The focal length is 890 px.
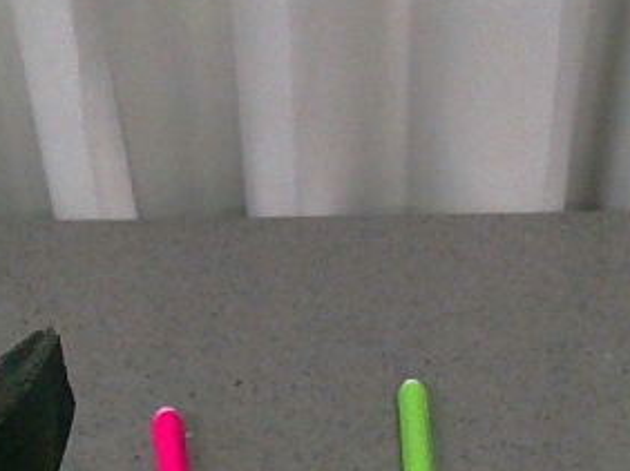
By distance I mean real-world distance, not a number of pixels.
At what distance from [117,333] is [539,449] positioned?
0.849 ft

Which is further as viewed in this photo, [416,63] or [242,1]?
[416,63]

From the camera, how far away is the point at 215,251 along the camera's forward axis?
2.060 ft

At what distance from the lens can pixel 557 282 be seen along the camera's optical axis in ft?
1.93

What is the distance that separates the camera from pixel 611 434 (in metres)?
0.48

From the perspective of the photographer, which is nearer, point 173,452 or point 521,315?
point 173,452

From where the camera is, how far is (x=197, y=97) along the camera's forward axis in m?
0.68

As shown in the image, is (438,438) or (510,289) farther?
(510,289)

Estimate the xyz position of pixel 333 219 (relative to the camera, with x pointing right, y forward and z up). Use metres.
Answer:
(0.014, 0.658, 0.012)

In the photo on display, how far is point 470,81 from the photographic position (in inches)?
24.59

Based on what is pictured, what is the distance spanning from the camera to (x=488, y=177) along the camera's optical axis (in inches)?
26.23

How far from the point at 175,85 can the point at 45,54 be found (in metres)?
0.10

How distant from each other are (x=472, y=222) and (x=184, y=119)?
0.761 feet

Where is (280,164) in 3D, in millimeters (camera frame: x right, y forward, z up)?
(-25, 640, 52)

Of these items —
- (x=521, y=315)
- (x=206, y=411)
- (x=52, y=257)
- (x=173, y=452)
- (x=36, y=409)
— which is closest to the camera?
(x=36, y=409)

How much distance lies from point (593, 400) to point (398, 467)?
0.12m

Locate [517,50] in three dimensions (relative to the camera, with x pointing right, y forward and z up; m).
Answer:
(0.138, 0.595, 0.126)

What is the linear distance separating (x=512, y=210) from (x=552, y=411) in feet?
0.72

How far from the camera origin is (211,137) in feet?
2.28

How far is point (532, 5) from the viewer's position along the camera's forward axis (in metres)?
0.57

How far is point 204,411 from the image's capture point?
1.641 feet

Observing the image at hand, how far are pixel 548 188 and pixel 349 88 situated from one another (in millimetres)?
167

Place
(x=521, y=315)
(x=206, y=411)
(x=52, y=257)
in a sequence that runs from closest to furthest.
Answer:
(x=206, y=411), (x=521, y=315), (x=52, y=257)
